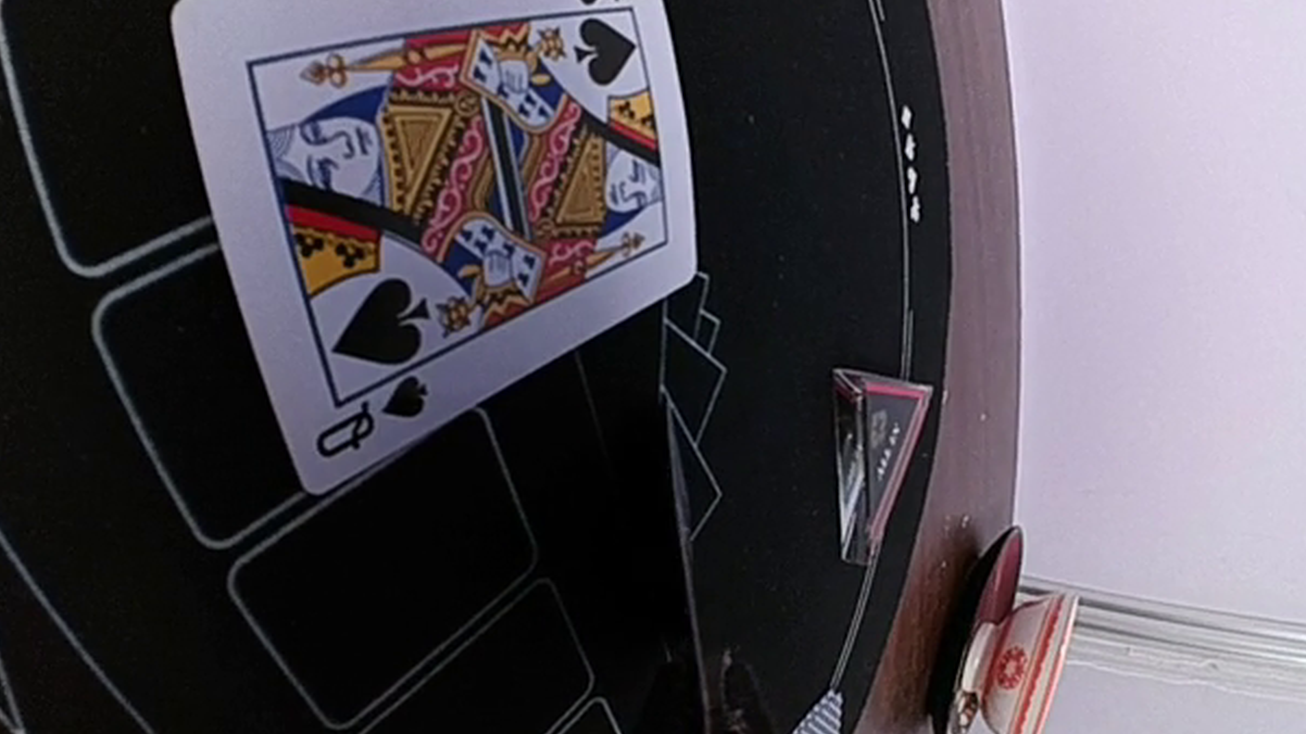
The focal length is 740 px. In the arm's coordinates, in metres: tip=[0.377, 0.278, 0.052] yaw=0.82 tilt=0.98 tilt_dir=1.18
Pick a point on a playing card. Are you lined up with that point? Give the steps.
Playing card: pixel (446, 150)
Going straight down, the gripper lands at: (524, 611)
Offset right in the picture ≈ -0.011 m
Offset up in the picture ≈ 0.075 m
Picture right, in the arm's axes = (cos(yaw), sin(yaw)) = (cos(0.82), sin(0.82)) = (0.682, 0.731)
Picture up, in the arm's axes = (-sin(yaw), cos(yaw)) = (-0.731, 0.682)
Move = offset right · picture right + offset up · picture up = -0.011 · (0.682, 0.731) + 0.075 · (-0.731, 0.682) = (-0.062, 0.043) m
New position = tip + move = (0.377, 0.278) + (-0.062, 0.043) = (0.315, 0.321) m
Distance to move = √((-0.062)² + 0.043²) = 0.075 m
Lined up (within 0.02 m)? 0.075 ≥ 0.02, so no
